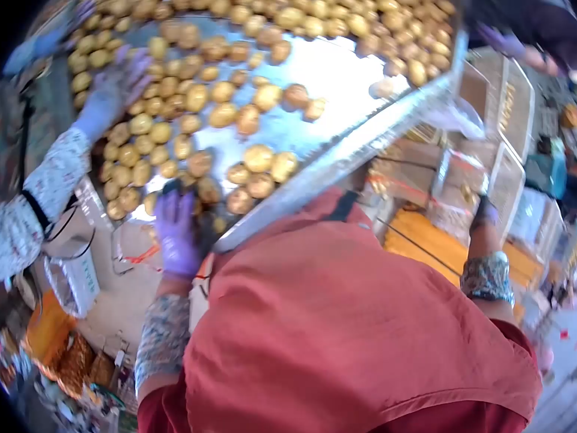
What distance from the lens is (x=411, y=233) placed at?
118.0 centimetres

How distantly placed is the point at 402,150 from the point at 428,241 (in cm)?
56.7

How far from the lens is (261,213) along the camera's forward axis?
388 mm

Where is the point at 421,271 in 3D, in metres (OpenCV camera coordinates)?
(0.131, 0.054, 0.194)

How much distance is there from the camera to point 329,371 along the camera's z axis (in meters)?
0.136

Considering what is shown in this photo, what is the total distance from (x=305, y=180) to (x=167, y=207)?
8.99 inches

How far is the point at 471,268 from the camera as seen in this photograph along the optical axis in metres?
0.292

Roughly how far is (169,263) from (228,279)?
143 mm

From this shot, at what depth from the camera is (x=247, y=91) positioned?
0.371 metres

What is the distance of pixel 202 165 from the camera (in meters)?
0.371

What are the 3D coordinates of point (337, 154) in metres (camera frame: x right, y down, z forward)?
(0.079, -0.105, 0.367)

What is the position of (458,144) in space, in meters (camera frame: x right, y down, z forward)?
(0.843, -0.381, 0.877)

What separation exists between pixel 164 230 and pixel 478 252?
542mm

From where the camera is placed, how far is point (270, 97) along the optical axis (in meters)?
0.343

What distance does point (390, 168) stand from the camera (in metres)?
1.024

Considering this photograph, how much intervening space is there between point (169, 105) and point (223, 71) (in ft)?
0.365

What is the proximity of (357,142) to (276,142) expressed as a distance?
14.5cm

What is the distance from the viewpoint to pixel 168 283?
336 millimetres
